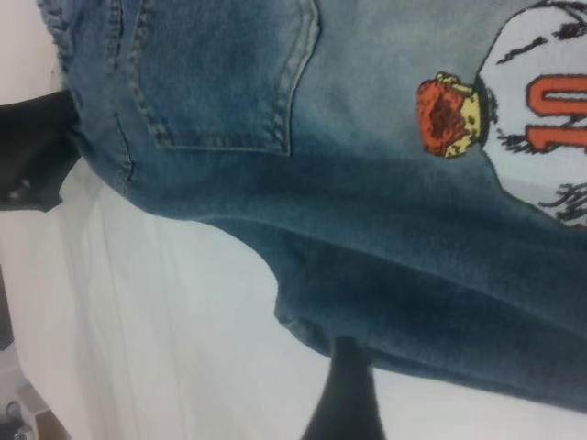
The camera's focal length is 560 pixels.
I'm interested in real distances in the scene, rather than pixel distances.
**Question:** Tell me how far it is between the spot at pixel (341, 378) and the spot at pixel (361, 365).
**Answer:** It comes to 7 mm.

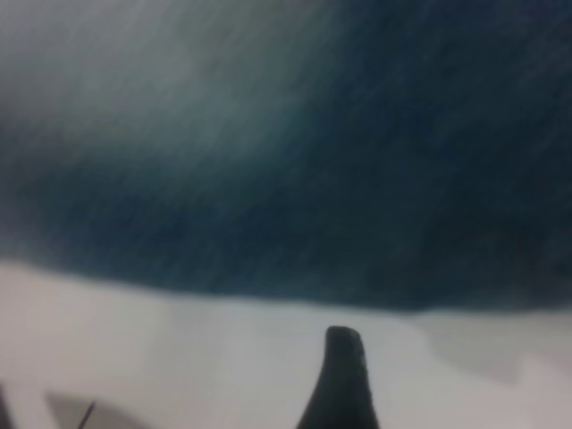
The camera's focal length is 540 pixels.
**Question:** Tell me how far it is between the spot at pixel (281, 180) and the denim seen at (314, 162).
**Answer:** It comes to 15 mm.

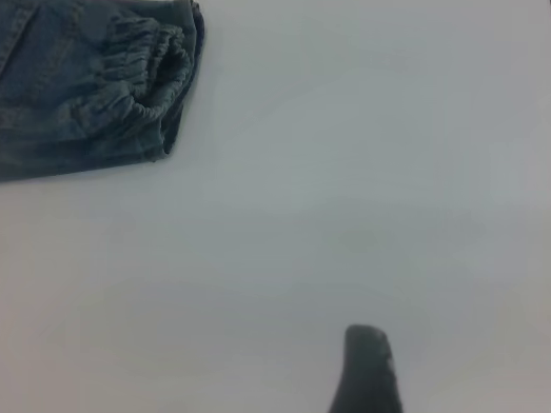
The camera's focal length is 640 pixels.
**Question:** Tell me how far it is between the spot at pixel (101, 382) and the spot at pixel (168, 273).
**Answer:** It comes to 85 mm.

